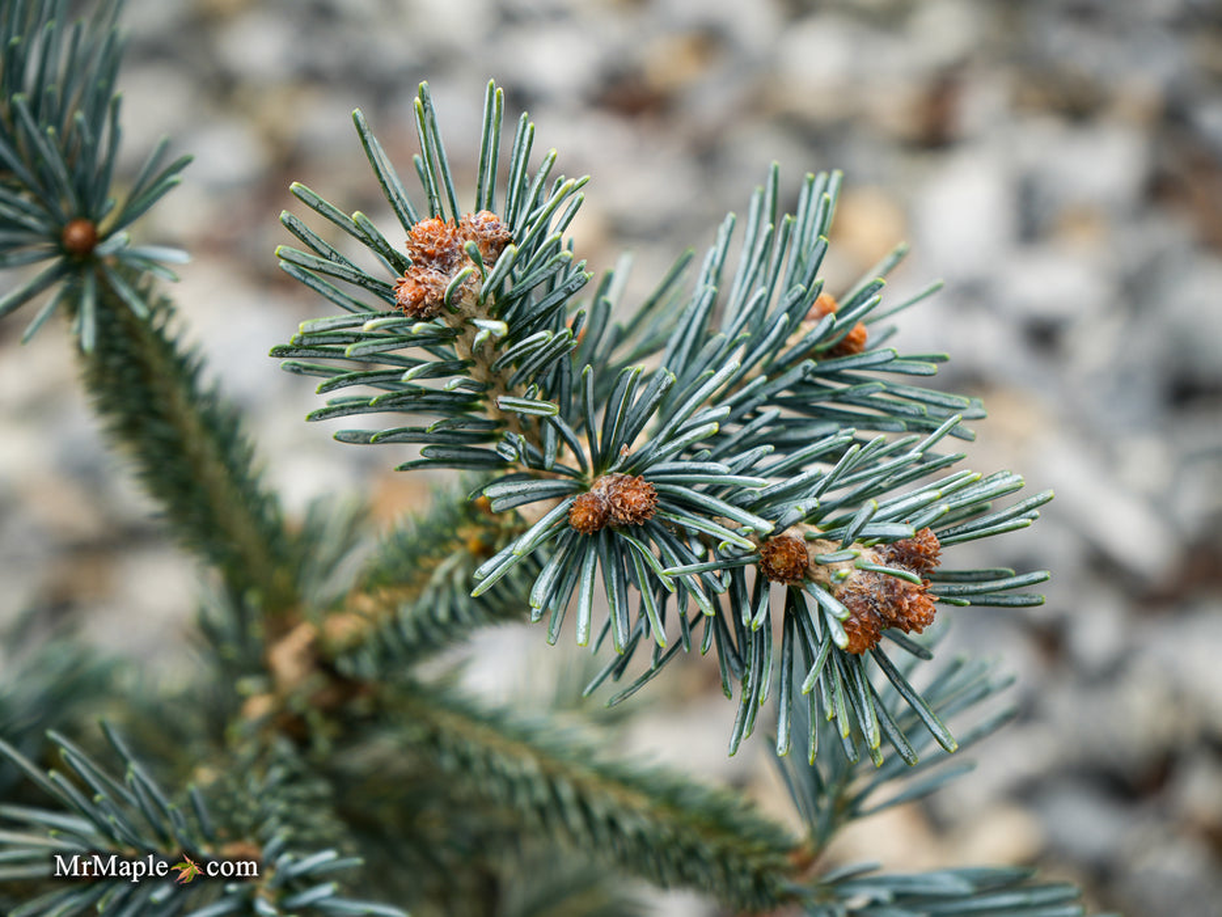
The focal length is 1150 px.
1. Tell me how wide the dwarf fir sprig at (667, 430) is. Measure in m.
0.054 m
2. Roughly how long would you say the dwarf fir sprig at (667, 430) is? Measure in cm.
8.5 cm
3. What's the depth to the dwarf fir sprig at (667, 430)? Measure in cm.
11.6 cm
